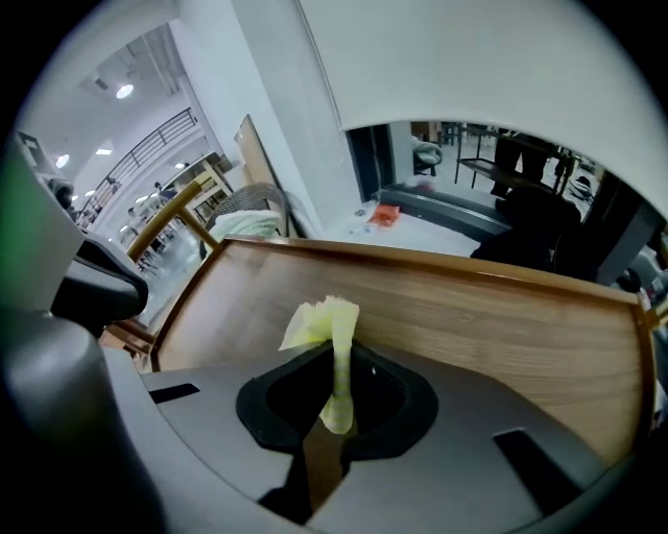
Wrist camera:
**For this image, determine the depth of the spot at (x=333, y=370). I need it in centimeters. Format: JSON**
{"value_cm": 9.3}

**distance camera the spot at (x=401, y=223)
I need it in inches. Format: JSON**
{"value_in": 23.5}

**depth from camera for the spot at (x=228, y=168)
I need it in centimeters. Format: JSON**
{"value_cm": 173.2}

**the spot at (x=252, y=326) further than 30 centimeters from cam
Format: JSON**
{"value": false}

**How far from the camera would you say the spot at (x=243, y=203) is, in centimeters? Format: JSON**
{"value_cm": 73.7}

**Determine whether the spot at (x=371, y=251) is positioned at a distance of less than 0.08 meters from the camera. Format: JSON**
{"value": false}

